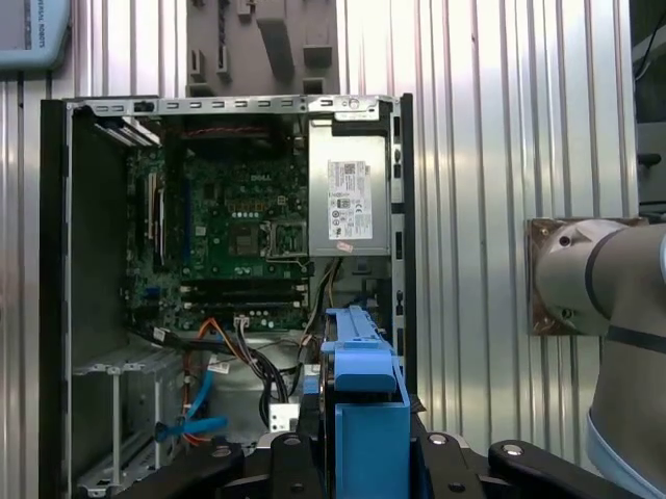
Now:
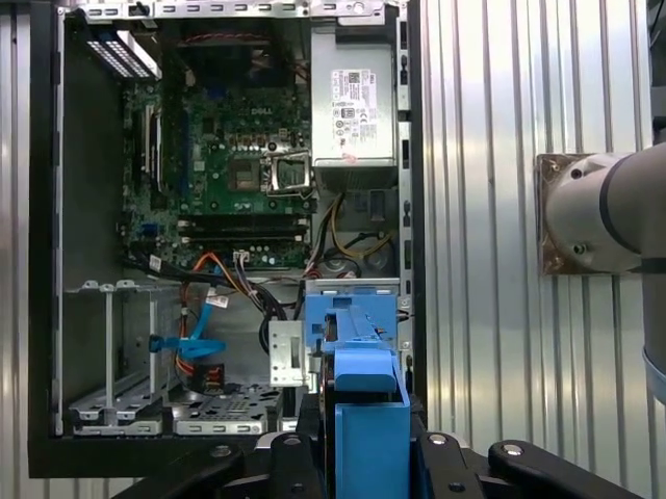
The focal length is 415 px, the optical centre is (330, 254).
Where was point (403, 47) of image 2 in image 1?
[396, 141]
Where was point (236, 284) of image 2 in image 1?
[237, 352]
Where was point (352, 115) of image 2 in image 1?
[347, 206]
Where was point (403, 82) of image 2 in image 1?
[396, 175]
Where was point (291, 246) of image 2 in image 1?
[290, 309]
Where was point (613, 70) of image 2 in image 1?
[600, 135]
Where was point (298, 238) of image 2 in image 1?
[296, 304]
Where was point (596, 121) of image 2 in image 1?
[584, 185]
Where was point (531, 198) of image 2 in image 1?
[521, 260]
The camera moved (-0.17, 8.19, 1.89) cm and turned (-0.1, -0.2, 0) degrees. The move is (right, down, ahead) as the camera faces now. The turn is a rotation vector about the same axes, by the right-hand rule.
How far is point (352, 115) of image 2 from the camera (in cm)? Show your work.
In image 1: (347, 206)
Lens distortion: small
With the camera's turn undone = (347, 206) rotated by (0.1, 0.2, 0) degrees = (348, 205)
Disparity in y = 205 - 115 = 90 px
Pixels from centre = 205 - 254 = -49 px
Depth = (focal length * move down - pixels from centre * move ahead) / disparity = (415 * 8.19 - (-49) * 1.89) / 90 = (3398.85 - (-92.61)) / 90 = 3491.46 / 90 = 38.8 cm
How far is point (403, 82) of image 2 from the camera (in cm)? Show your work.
In image 1: (396, 175)
Lens distortion: small
With the camera's turn undone = (396, 175) rotated by (0.1, 0.2, 0) degrees = (398, 174)
Disparity in y = 174 - 82 = 92 px
Pixels from centre = 174 - 254 = -80 px
Depth = (focal length * move down - pixels from centre * move ahead) / disparity = (415 * 8.19 - (-80) * 1.89) / 92 = (3398.85 - (-151.2)) / 92 = 3550.05 / 92 = 38.6 cm
